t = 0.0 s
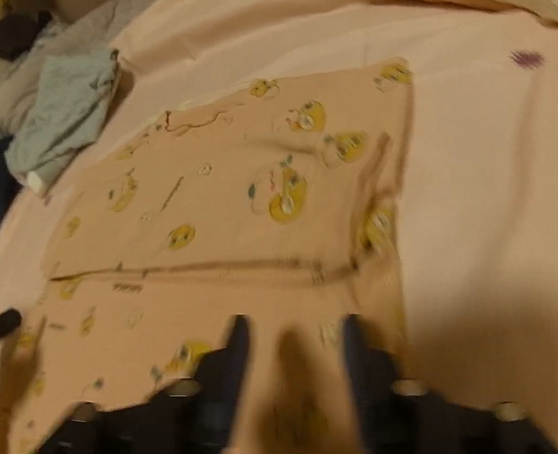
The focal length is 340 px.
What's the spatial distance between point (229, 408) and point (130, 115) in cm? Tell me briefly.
Approximately 46.9 cm.
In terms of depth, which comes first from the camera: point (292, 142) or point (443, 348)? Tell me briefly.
Point (443, 348) is nearer the lens.
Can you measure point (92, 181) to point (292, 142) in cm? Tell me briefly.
The distance is about 27.2 cm.
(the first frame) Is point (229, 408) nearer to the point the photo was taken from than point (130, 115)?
yes
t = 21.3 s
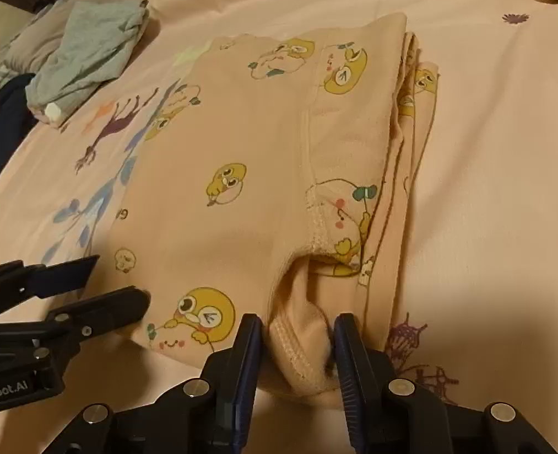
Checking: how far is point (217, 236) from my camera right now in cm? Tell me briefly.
About 14.8 cm.
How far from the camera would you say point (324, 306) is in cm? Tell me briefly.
I'd estimate 11.9 cm.
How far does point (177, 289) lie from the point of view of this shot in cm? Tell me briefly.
I'd say 14.8 cm.
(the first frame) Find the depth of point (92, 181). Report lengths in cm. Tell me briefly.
36.3 cm.
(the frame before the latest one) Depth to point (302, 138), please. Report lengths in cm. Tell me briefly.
Roughly 22.3 cm from the viewpoint.
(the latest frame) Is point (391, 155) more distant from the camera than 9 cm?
yes
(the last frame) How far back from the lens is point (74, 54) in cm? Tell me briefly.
I'd estimate 50.6 cm.
